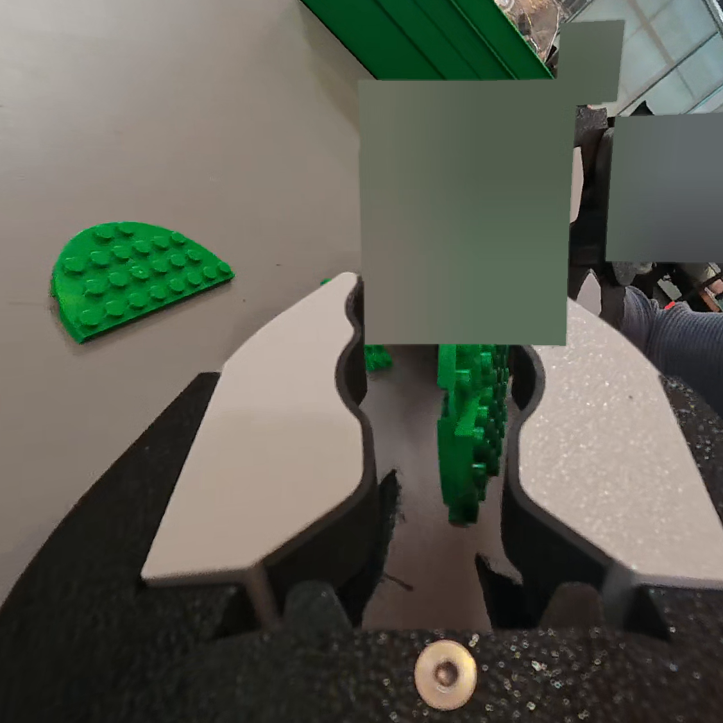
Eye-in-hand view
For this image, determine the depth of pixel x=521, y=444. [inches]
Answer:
3.1in.
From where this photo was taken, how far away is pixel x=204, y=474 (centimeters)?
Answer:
8.0cm.
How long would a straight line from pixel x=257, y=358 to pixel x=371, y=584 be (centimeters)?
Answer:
10.2cm.
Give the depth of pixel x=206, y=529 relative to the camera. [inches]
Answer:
2.9in.
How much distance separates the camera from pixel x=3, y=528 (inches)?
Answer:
4.7in.
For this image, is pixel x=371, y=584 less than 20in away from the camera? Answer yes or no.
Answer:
Yes.
